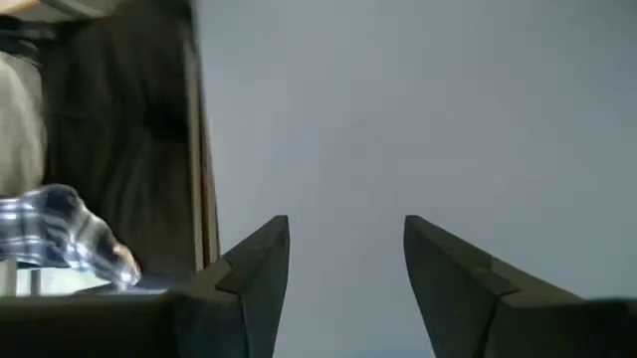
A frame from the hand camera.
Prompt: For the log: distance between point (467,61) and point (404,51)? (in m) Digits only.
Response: 0.035

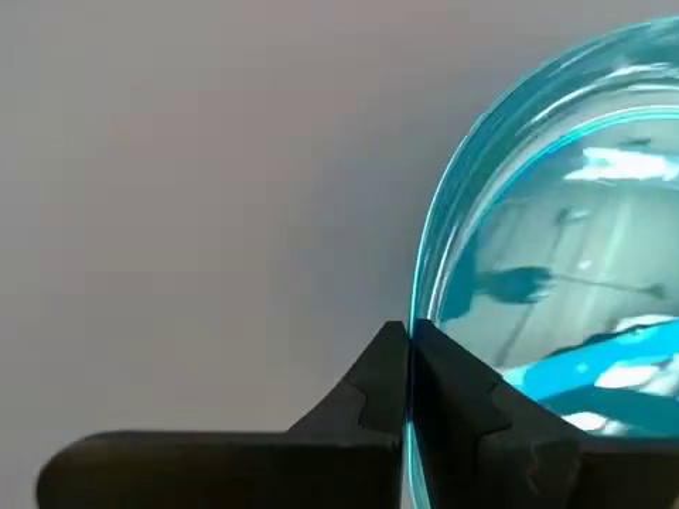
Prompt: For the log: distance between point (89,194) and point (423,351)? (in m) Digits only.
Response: 0.085

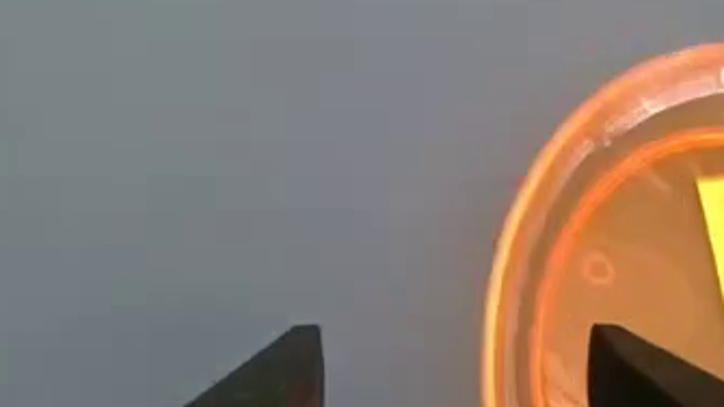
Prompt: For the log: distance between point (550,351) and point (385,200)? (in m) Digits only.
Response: 0.051

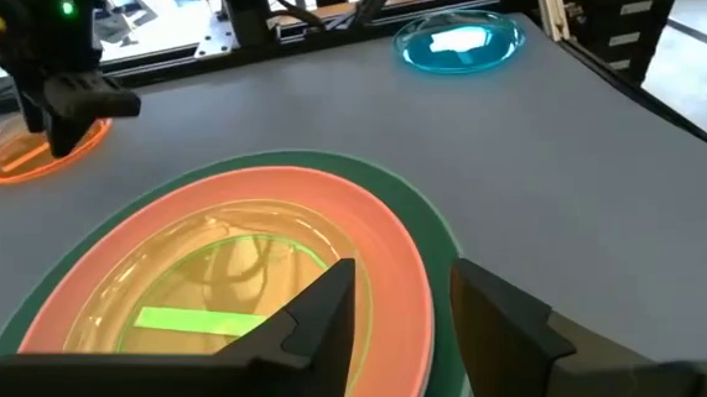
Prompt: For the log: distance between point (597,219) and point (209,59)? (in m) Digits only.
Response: 0.490

